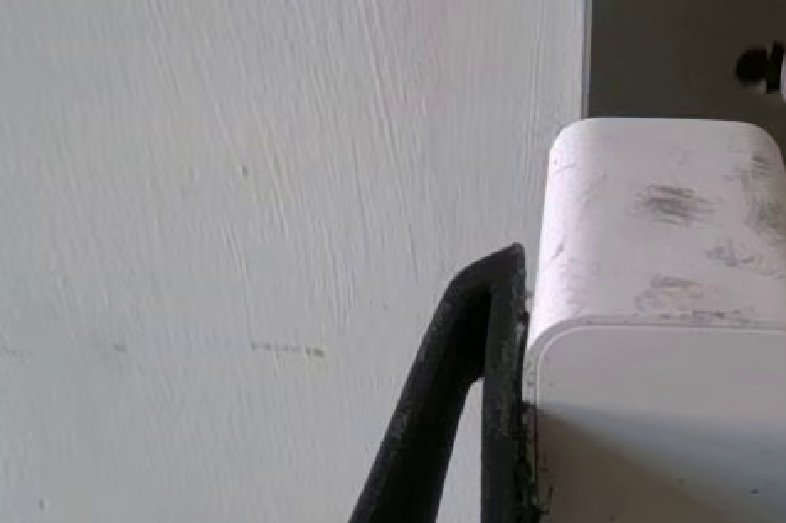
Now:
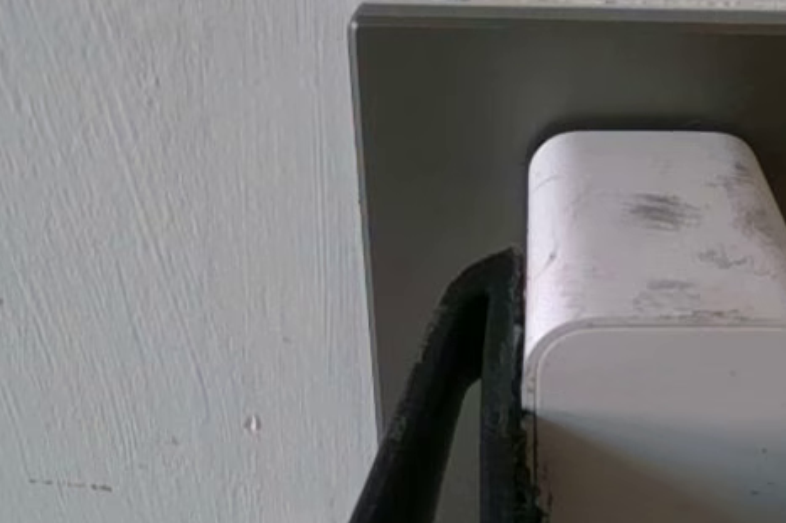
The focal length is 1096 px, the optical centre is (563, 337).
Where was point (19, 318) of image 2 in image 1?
[261, 189]
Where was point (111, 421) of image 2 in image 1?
[330, 287]
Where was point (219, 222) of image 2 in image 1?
[445, 99]
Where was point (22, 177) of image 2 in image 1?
[281, 58]
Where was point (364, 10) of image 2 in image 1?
out of view
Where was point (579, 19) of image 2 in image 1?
out of view
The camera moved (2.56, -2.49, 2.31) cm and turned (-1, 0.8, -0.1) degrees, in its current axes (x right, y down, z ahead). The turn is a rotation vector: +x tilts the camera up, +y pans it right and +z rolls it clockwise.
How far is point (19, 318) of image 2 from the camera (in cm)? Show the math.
Same point in image 1: (261, 189)
Lens distortion: small
Without the rotation = (261, 189) rotated by (1, -0.8, 0.1) degrees = (244, 168)
Shift in x = 244 - 19 = 225 px
Pixels from centre = 244 - 563 = -319 px
Depth = (focal length * move right - pixels from centre * move ahead) / shift = (1096 * 2.56 - (-319) * 2.31) / 225 = (2805.76 - (-736.89)) / 225 = 3542.65 / 225 = 15.7 cm
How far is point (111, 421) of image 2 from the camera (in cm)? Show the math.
Same point in image 1: (330, 287)
Lens distortion: small
Without the rotation = (330, 287) rotated by (1, -0.8, 0.1) degrees = (314, 267)
Shift in x = 314 - 111 = 203 px
Pixels from centre = 314 - 563 = -249 px
Depth = (focal length * move right - pixels from centre * move ahead) / shift = (1096 * 2.56 - (-249) * 2.31) / 203 = (2805.76 - (-575.19)) / 203 = 3380.95 / 203 = 16.7 cm
